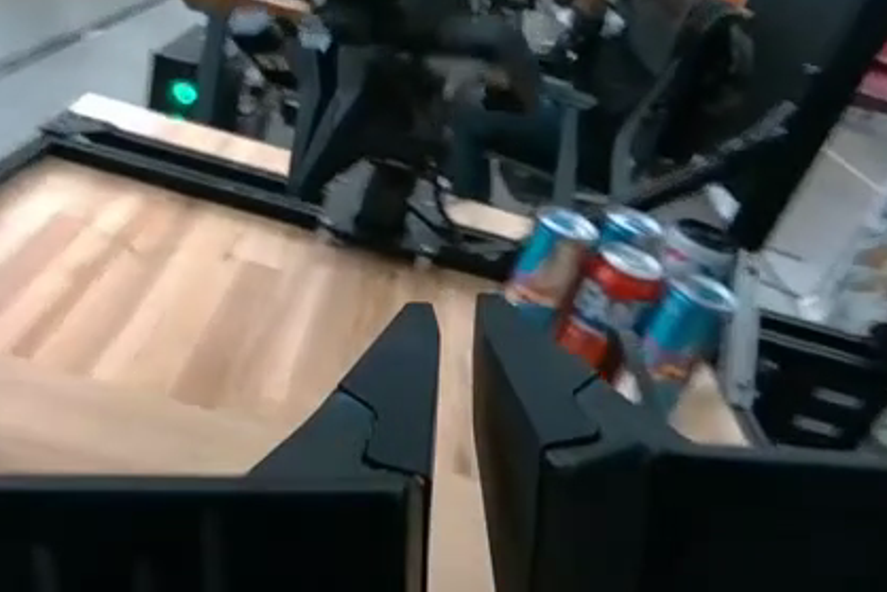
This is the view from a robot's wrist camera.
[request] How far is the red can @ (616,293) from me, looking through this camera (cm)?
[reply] 57.1
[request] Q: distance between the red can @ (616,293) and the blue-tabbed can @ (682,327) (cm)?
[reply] 5.6
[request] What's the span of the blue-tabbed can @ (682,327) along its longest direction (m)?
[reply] 0.093
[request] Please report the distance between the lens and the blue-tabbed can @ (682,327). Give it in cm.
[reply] 54.3
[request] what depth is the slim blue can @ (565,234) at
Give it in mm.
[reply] 583
